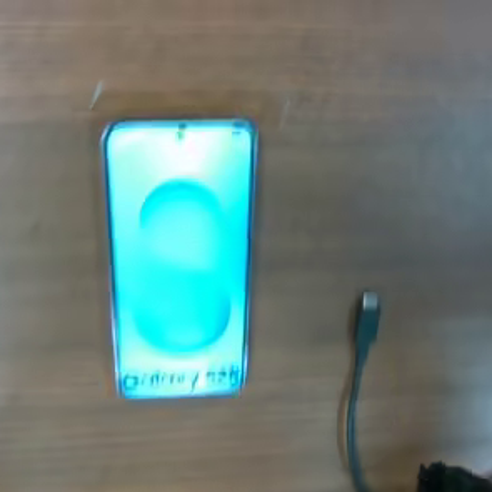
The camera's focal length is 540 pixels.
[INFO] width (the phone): 7.1 cm
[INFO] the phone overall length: 14.7 cm
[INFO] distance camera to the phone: 25.1 cm
